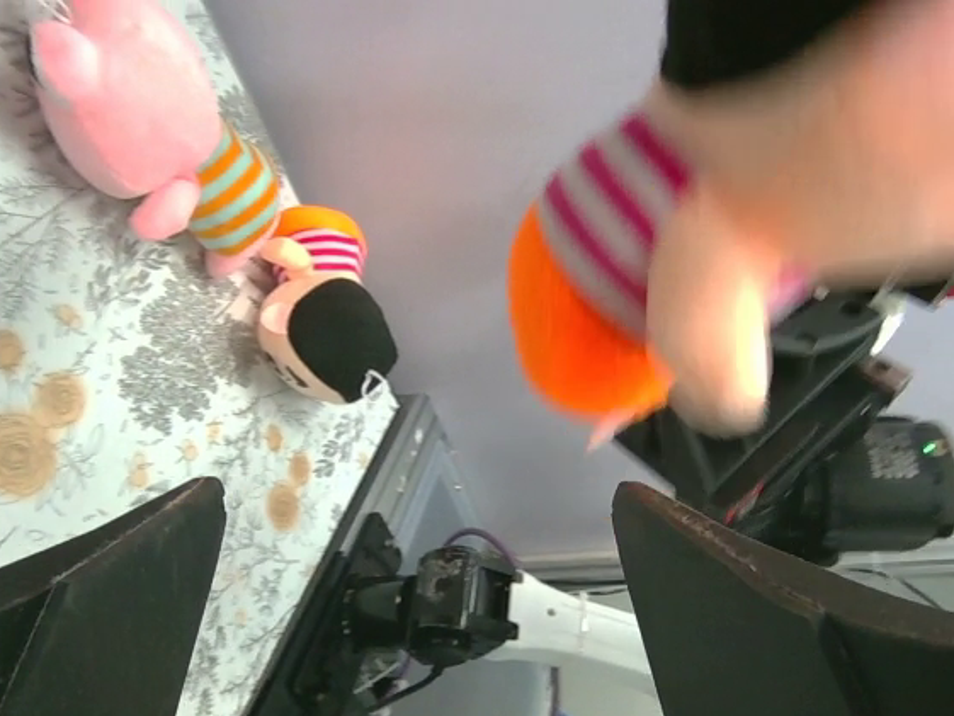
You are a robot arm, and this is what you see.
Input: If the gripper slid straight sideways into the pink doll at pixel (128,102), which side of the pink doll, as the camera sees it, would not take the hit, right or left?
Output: left
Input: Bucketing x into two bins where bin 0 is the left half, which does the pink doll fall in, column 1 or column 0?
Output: column 0
